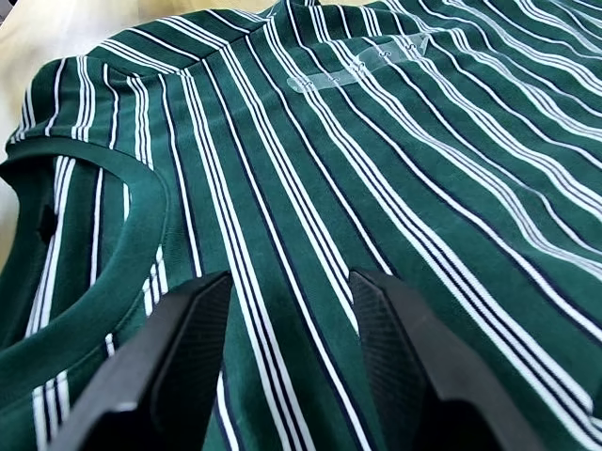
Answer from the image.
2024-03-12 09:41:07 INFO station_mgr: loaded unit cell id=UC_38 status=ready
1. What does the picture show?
A dark green garment with white and navy stripes lies on a pale surface, with two dark gripper fingers in front of it.
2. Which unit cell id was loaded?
UC_38
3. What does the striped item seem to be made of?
Knitted fabric
4. How far from the camera would you say the collar at (113,273) is? Measure in m. Round it.
0.14
5. Okay, the surface at (302,121) versus the surface at (365,179): which one's closer to the camera?
surface at (365,179)
6. What distance separates the surface at (133,173) from the camera? Measure in m. Round it.
0.17
